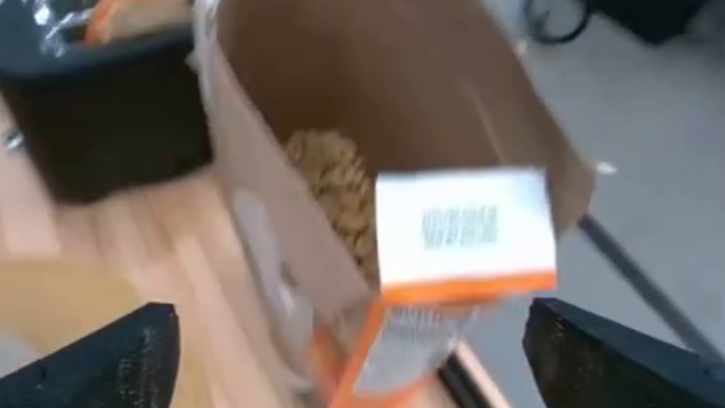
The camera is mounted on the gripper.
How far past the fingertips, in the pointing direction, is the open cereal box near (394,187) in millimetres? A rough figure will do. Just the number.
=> 77
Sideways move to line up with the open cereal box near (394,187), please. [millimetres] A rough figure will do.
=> right 19
